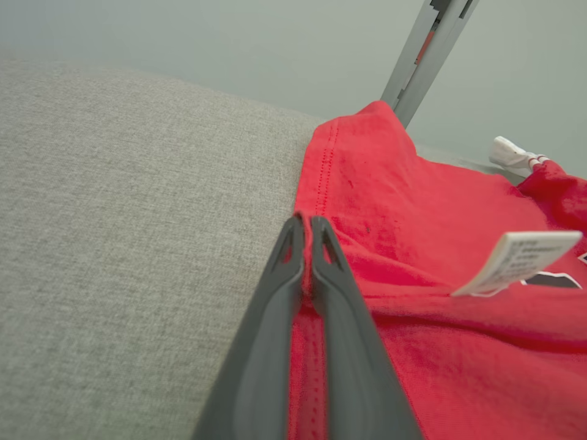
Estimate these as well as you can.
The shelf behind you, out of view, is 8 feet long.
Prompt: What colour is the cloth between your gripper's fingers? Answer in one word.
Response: Red

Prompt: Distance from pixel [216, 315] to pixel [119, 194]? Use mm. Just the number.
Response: 80

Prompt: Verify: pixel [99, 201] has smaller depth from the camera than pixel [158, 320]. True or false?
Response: False

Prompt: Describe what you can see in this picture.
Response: A gripper is closed around the edge of a red piece of fabric with a white tag, which lies on a grey surface.

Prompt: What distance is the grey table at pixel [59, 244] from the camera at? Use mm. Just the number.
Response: 120

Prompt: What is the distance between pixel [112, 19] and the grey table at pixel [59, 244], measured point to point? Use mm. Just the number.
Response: 499

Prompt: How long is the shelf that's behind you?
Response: 8 feet

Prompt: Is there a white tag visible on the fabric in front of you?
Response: Yes, there is.

